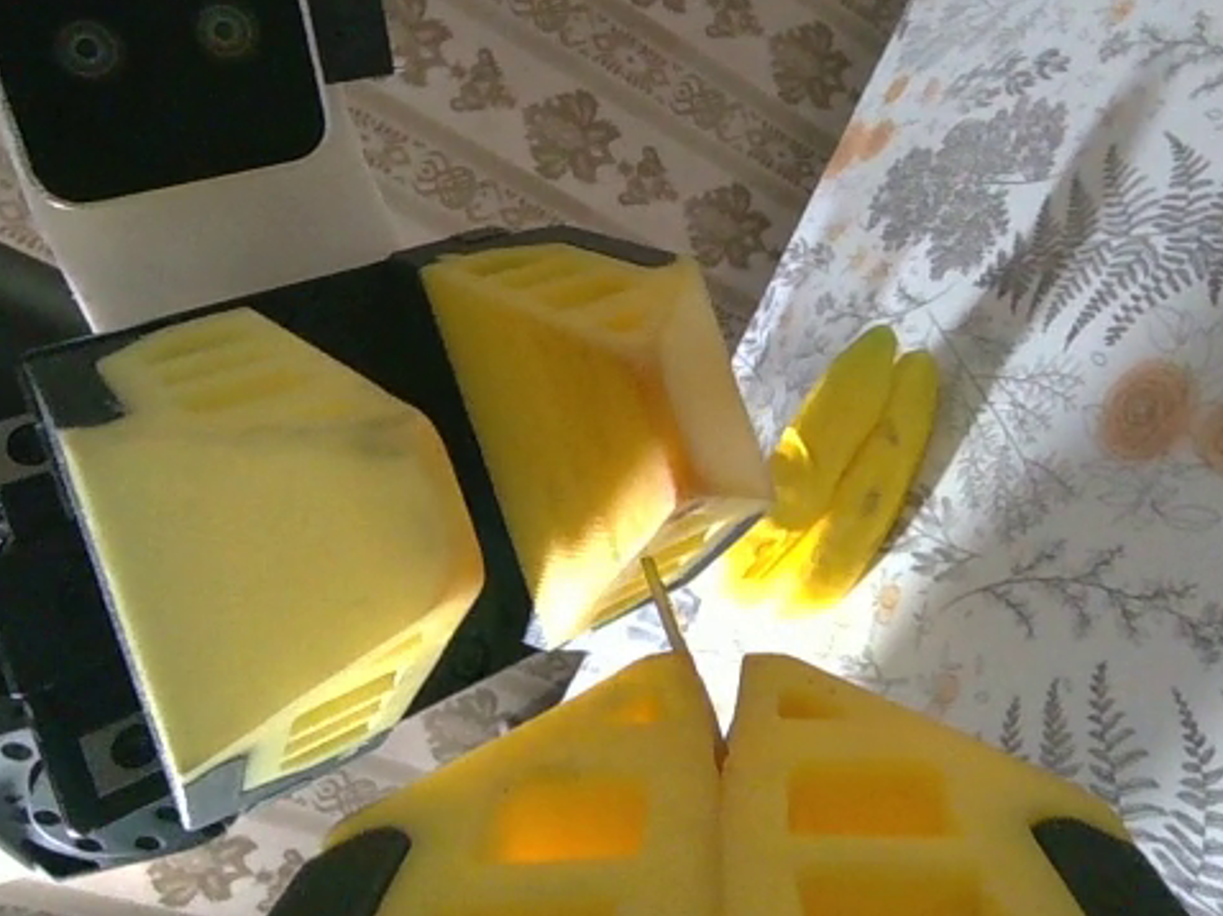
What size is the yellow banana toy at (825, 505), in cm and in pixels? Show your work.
Real size ~ 13.4 cm
Endpoints: (775, 613), (898, 351)
Size in the image = sqrt((898 - 775)**2 + (613 - 351)**2) = 289 px
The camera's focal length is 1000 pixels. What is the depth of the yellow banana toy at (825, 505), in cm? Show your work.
Distance from the camera = focal length * real size / size in the image = 1000 * 13.4 / 289 = 46.4 cm
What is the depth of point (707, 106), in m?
0.753
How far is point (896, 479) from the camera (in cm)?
45.0
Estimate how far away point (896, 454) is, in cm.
45.0
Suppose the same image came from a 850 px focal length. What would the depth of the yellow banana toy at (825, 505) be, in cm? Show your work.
Distance from the camera = focal length * real size / size in the image = 850 * 13.4 / 289 = 39.4 cm
